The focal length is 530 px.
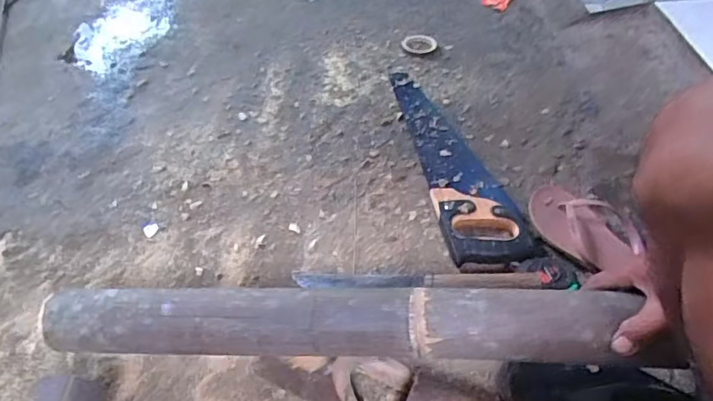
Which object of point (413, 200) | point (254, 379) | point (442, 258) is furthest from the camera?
point (413, 200)

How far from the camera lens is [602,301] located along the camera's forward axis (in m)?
0.499

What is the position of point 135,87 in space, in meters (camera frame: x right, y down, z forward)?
(-0.411, -0.210, 0.982)

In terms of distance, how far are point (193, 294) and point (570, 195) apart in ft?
1.799

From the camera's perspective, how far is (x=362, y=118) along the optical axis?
0.935 metres

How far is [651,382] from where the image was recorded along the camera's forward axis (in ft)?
1.838

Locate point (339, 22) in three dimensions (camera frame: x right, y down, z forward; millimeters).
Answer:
(-36, -370, 1100)

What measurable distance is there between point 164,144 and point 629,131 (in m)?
0.769

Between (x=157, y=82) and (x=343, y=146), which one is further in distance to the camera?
(x=157, y=82)

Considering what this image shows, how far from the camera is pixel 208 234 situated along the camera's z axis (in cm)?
76.9

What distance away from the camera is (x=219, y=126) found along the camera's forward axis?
0.918m

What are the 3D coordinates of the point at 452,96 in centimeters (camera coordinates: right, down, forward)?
(17.5, -19.0, 96.5)

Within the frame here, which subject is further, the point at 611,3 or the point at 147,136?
the point at 611,3

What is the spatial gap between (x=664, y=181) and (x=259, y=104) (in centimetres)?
78.3

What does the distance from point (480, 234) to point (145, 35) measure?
0.827 metres

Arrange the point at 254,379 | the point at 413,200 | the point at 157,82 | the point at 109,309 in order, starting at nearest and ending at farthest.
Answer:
the point at 109,309, the point at 254,379, the point at 413,200, the point at 157,82

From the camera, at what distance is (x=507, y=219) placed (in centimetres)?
73.9

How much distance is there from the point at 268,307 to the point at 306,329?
4.6cm

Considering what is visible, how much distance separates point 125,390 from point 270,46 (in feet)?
2.332

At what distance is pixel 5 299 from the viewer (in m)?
0.699

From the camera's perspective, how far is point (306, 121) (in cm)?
92.1

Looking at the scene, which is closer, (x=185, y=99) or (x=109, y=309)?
(x=109, y=309)

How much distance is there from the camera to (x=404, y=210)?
31.04 inches
